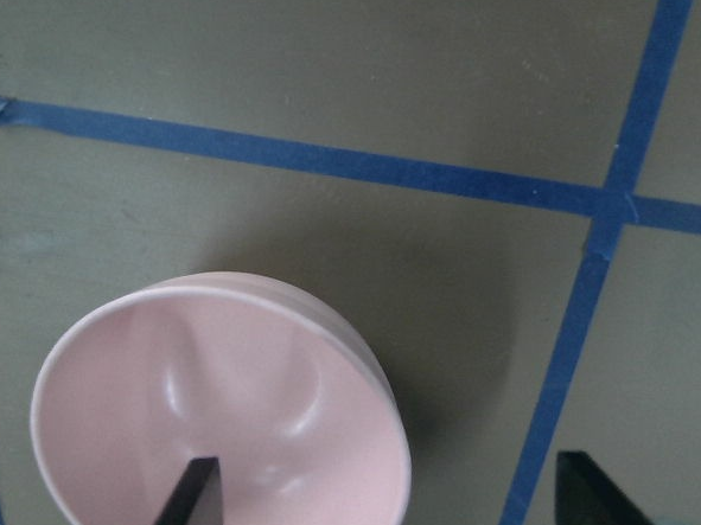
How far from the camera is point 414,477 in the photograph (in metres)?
0.23

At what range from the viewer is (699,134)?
17.3 centimetres

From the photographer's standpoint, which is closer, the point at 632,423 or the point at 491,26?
the point at 491,26

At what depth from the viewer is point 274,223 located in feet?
0.64

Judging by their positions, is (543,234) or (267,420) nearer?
(543,234)

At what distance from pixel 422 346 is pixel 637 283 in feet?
0.25

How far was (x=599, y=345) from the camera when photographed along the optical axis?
7.84 inches

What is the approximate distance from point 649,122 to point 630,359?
0.08 meters

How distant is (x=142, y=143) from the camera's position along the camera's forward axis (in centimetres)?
19.1

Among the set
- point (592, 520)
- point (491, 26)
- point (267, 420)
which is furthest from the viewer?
point (267, 420)

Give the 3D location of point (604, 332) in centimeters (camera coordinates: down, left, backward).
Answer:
(2.5, -9.1, -19.7)

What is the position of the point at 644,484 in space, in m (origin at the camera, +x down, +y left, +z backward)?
(0.088, -0.116, -0.217)

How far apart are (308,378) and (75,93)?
13.0cm

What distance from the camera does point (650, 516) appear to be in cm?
22.2

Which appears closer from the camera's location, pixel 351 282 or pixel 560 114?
pixel 560 114

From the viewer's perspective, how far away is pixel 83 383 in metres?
0.18

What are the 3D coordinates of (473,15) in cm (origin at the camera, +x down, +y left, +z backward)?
(-7.5, -3.7, -16.8)

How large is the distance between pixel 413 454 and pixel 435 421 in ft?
0.06

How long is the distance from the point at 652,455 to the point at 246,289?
0.558ft

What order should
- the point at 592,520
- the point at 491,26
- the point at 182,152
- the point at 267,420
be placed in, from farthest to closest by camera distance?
the point at 267,420
the point at 182,152
the point at 491,26
the point at 592,520

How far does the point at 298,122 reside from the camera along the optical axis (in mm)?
183

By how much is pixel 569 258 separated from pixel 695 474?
0.10 meters

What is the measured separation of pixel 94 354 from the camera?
0.590ft
